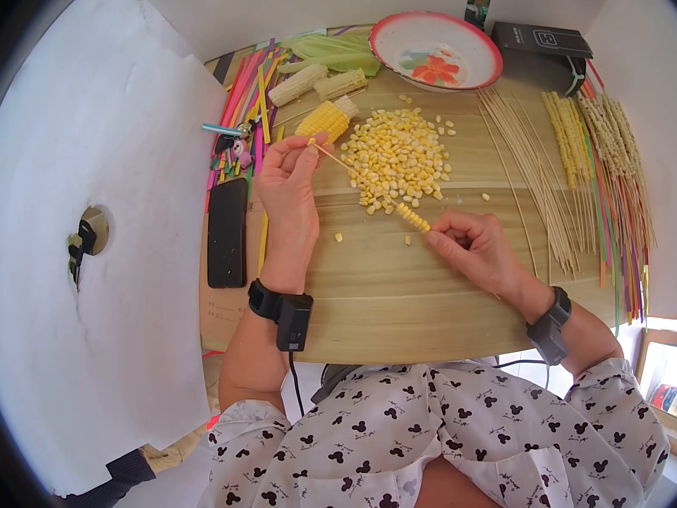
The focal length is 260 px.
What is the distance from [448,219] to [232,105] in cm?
40.6

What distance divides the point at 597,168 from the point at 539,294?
0.28 metres

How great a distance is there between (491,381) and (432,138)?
0.32 meters

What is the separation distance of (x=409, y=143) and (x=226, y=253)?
0.30 m

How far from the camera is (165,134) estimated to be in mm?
278

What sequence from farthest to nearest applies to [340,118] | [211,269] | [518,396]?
[211,269] > [340,118] > [518,396]

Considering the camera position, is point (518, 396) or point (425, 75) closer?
point (518, 396)

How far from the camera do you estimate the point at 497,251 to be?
23.1cm

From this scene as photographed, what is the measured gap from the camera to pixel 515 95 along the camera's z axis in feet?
0.98

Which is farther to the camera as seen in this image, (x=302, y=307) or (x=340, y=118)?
(x=340, y=118)

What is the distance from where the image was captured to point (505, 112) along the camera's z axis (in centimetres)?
30.3

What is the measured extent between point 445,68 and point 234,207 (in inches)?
16.19

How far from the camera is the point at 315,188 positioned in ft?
1.16

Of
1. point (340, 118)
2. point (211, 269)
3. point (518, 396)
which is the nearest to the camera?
point (518, 396)

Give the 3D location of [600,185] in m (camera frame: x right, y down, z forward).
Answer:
(0.432, -0.115, 0.251)

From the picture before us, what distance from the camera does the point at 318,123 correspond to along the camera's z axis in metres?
0.31

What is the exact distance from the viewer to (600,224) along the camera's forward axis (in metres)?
0.24

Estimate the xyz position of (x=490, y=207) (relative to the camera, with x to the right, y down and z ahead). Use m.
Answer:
(0.204, -0.063, 0.303)

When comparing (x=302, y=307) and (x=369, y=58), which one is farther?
(x=369, y=58)

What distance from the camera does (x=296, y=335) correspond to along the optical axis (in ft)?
0.86

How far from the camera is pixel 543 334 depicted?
0.661 feet

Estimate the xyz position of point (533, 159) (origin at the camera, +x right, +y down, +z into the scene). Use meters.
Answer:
(0.289, -0.144, 0.287)

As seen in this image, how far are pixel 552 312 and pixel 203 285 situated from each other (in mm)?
487
